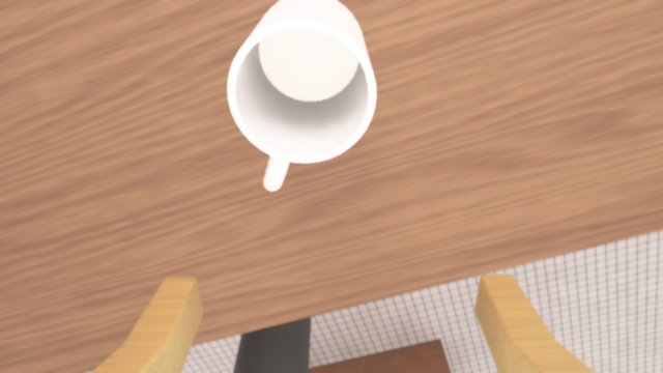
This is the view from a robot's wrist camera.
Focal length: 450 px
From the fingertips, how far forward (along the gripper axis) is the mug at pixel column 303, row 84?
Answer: about 17.8cm
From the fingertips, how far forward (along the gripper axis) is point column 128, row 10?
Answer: about 18.0cm
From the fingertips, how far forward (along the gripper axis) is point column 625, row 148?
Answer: about 18.6cm
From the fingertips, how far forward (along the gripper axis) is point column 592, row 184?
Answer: about 18.7cm
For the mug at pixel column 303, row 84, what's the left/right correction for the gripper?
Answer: left by 2.1cm
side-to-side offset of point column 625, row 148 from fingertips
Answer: right by 19.9cm
